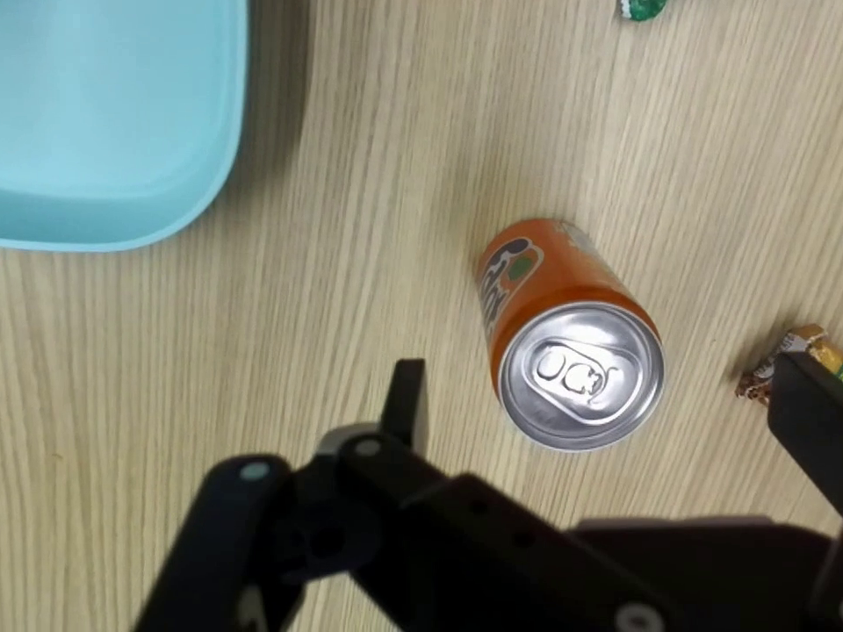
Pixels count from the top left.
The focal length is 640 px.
Question: Given the turquoise tray and the silver can lid, return the one farther from the camera.
Answer: The turquoise tray

Question: gripper aperture needed for the silver can lid?
Answer: Around 0.052 m

Question: For the log: distance between the turquoise tray near 76,93 and the silver can lid near 580,380?
Answer: Around 0.231 m

